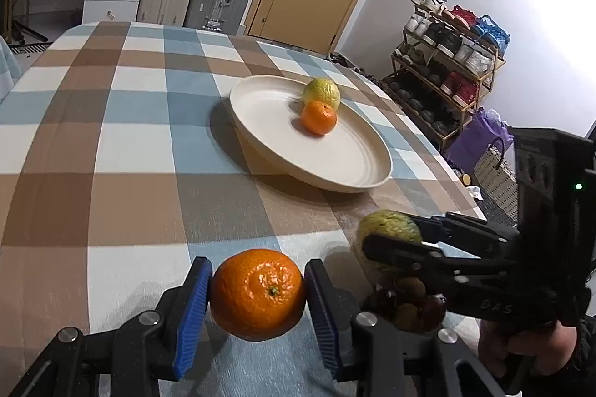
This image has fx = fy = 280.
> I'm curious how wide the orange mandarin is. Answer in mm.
around 40 mm
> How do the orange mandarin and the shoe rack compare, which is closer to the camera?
the orange mandarin
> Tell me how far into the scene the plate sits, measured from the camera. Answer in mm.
around 311 mm
